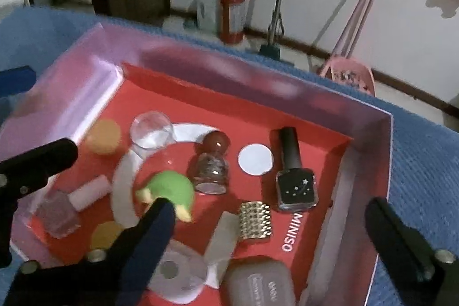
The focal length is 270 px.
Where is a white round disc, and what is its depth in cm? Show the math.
Position in the image: (256, 160)
Endpoints: (238, 159), (273, 159)
Apparent size = 273 - 238 = 35 px
Physical size ~ 3.3 cm
Distance = focal length * physical size / apparent size = 270 * 3.3 / 35 = 25.5 cm
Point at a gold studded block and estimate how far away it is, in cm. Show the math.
Position in the image: (254, 221)
Endpoints: (239, 222), (271, 221)
Apparent size = sqrt((271 - 239)**2 + (222 - 221)**2) = 32 px
Physical size ~ 2.5 cm
Distance = focal length * physical size / apparent size = 270 * 2.5 / 32 = 21.1 cm
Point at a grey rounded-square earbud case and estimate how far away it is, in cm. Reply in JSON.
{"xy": [260, 293], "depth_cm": 16.8}
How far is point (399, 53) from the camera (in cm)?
122.9
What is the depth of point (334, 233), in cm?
21.8
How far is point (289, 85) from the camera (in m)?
0.230
